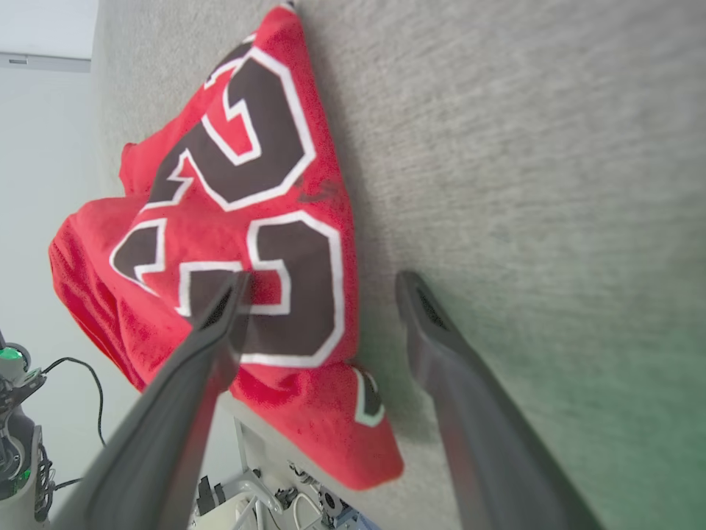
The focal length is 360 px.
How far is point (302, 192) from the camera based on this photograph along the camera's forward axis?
0.10 metres

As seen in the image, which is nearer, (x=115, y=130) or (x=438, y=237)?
(x=438, y=237)

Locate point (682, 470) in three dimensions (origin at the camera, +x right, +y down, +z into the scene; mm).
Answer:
(62, 39, 69)

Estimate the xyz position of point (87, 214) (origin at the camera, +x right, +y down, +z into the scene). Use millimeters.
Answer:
(-143, -27, 179)

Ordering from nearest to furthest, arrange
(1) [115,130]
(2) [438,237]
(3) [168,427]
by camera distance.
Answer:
(3) [168,427]
(2) [438,237]
(1) [115,130]

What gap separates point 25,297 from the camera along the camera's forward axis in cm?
70.4

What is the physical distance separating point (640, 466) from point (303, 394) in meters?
0.08

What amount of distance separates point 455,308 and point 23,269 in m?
0.96

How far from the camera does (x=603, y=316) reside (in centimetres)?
7.1

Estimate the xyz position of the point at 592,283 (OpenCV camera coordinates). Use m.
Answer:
(0.045, 0.004, 0.071)

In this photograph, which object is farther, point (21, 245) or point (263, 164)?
point (21, 245)

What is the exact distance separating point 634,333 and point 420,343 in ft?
0.13

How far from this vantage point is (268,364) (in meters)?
0.10

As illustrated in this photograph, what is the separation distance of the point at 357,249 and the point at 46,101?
104.8cm

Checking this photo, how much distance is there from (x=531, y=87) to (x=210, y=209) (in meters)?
0.10

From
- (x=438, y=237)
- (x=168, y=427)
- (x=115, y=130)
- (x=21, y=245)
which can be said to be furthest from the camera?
(x=21, y=245)

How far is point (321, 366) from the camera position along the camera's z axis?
0.10 meters

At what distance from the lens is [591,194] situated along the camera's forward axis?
67 millimetres

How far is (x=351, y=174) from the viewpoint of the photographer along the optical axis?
0.350 ft

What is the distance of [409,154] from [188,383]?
7.3 cm

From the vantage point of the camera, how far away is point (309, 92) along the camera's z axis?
0.10 m

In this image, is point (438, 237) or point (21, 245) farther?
point (21, 245)

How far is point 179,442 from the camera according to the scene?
0.06 metres
